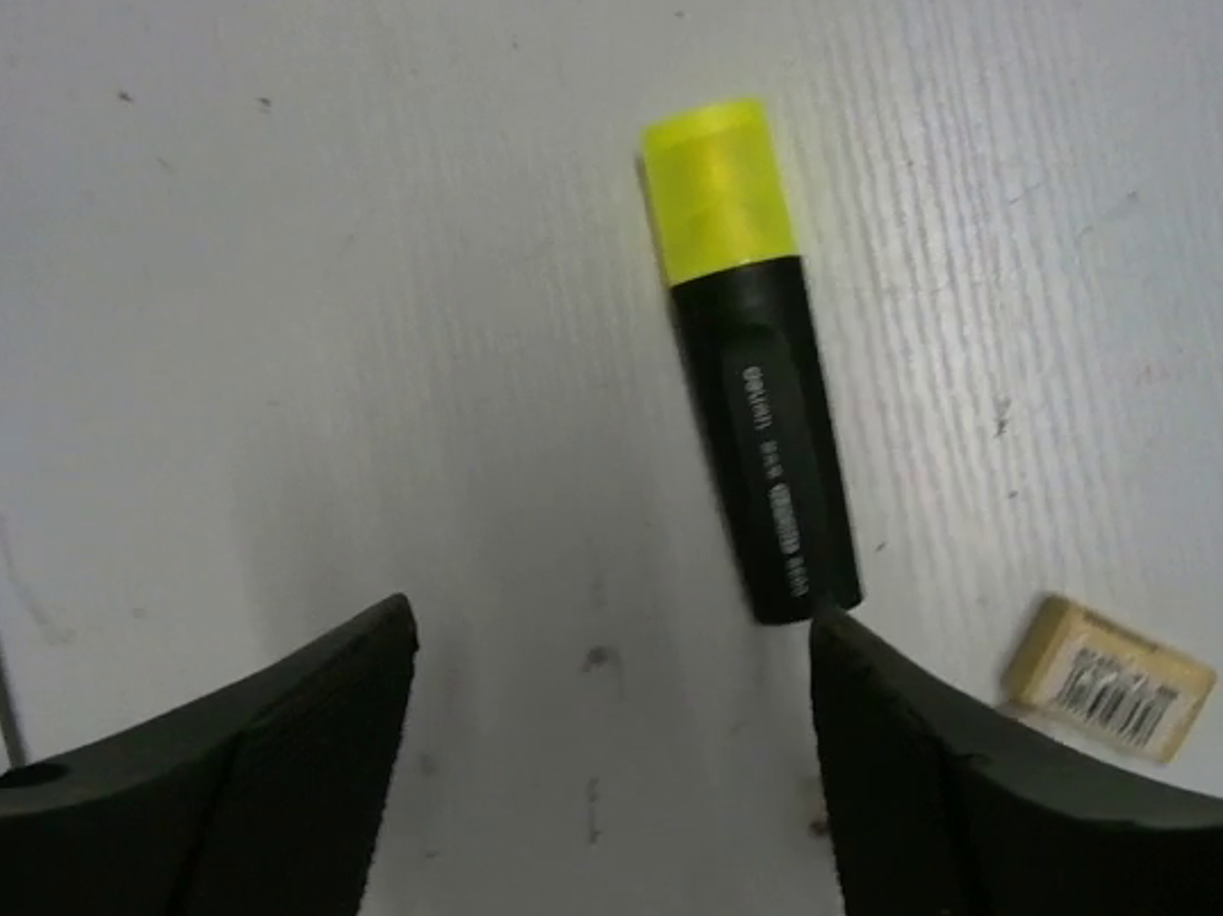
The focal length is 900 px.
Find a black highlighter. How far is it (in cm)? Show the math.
Location: (723, 222)
Edge pixels: (691, 378), (815, 349)
Size in the image = √((815 - 691)² + (378 - 349)²) = 127 px
Physical size ≈ 2.6 cm
Depth = focal length · physical size / size in the image = 900 · 2.6 / 127 = 18.4 cm
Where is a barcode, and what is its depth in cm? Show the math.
Location: (1107, 696)
Edge pixels: (1068, 673), (1161, 723)
Size in the image = √((1161 - 1068)² + (723 - 673)²) = 106 px
Physical size ≈ 2.1 cm
Depth = focal length · physical size / size in the image = 900 · 2.1 / 106 = 17.8 cm
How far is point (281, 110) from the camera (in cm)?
20.0
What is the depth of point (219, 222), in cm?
20.4
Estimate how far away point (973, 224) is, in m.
0.183
